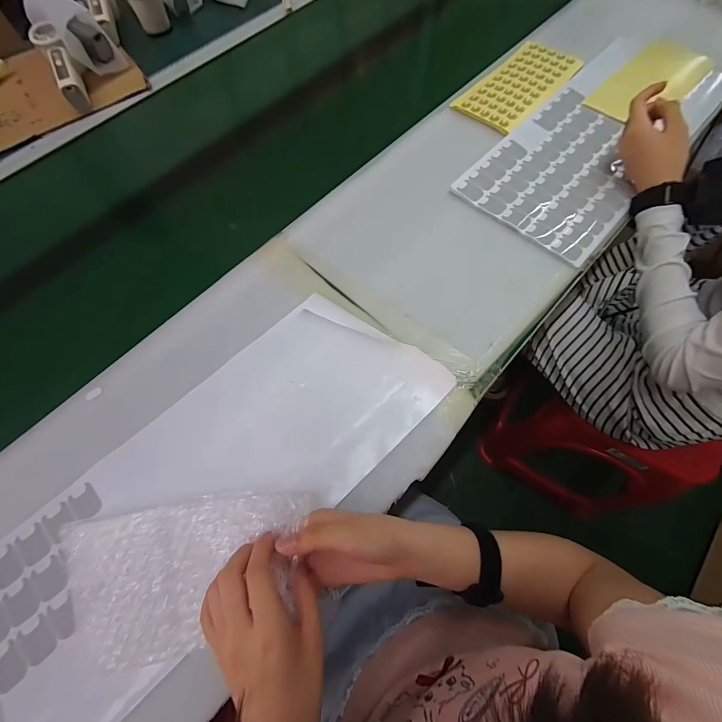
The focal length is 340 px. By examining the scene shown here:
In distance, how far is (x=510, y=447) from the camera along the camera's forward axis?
95.0 centimetres

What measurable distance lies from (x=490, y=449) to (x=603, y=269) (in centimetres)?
61.1

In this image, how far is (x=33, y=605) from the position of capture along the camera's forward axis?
0.300 metres

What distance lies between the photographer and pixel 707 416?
47.6cm

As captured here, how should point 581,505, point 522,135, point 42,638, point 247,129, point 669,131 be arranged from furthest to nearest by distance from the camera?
point 581,505, point 247,129, point 522,135, point 669,131, point 42,638

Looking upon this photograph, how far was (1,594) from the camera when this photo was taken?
0.303 m

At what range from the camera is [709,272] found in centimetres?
51.7

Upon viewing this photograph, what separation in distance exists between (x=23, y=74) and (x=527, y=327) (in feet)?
3.142

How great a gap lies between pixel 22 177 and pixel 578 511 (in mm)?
1417

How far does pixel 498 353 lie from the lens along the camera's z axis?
1.263 ft

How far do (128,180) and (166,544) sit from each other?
68.1cm

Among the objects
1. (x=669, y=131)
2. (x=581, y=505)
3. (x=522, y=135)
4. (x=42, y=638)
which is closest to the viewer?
(x=42, y=638)

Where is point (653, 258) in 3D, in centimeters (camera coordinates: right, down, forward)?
(36.0, -12.6, 42.3)

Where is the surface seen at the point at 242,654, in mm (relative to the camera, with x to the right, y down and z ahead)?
(-77, 191, 223)

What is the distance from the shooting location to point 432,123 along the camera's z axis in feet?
1.711

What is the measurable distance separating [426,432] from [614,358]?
41.2cm

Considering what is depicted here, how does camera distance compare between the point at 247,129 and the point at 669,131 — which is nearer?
the point at 669,131

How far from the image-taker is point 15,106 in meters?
0.599

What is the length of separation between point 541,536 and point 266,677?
274 millimetres

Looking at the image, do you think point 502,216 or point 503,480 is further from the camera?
point 503,480

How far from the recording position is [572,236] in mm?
436

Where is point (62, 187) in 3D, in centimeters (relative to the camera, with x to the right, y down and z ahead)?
(-52.3, -30.4, 60.0)

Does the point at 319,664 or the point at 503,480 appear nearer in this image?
the point at 319,664
